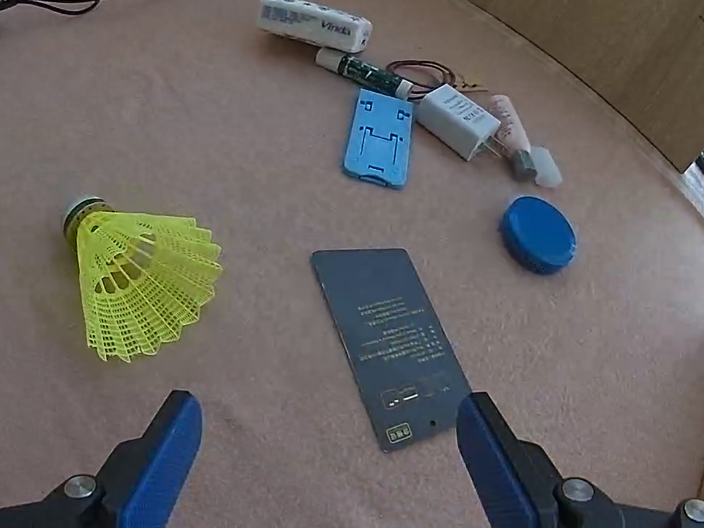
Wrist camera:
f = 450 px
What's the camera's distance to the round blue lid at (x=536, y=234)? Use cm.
around 23.8 cm

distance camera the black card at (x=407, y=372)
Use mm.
around 195 mm

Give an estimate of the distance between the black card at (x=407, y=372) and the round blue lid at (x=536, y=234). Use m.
around 0.117 m

